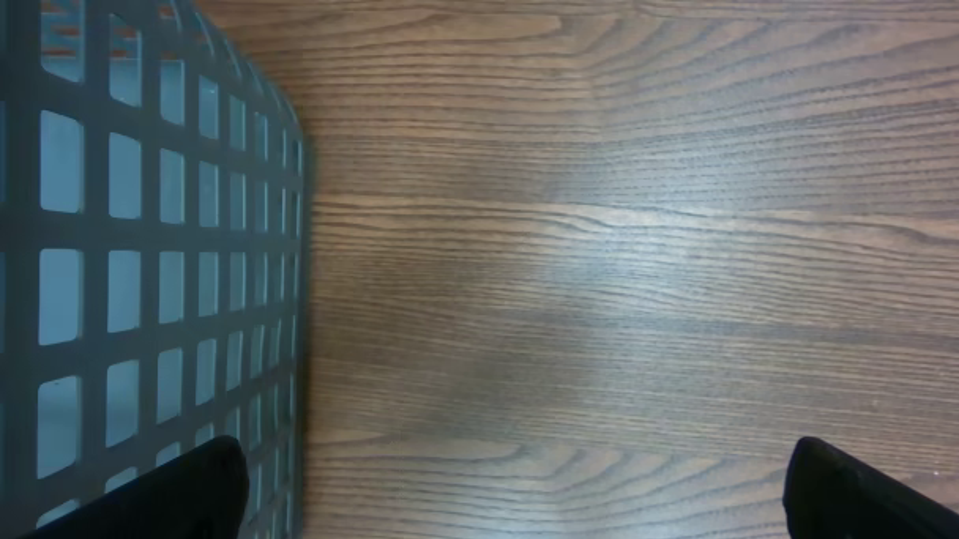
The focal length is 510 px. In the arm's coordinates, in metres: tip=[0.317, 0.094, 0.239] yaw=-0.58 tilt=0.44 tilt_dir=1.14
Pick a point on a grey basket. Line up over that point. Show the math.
Grey basket: pixel (155, 197)
Going straight down, the gripper lands at: (532, 328)
Offset right in the picture ≈ -0.140 m
Offset up in the picture ≈ 0.065 m
Picture right, in the arm's axes = (cos(yaw), sin(yaw)) = (cos(-0.58), sin(-0.58)) = (0.836, -0.548)
Picture up, in the arm's axes = (-sin(yaw), cos(yaw)) = (0.548, 0.836)
Move = offset right * picture right + offset up * picture up = -0.140 * (0.836, -0.548) + 0.065 * (0.548, 0.836) = (-0.081, 0.131) m
Target = tip + move = (0.317, 0.094) + (-0.081, 0.131) = (0.236, 0.225) m
Length of the move = sqrt((-0.081)^2 + 0.131^2) = 0.154 m
Already lined up (within 0.02 m)? 0.154 >= 0.02, so no
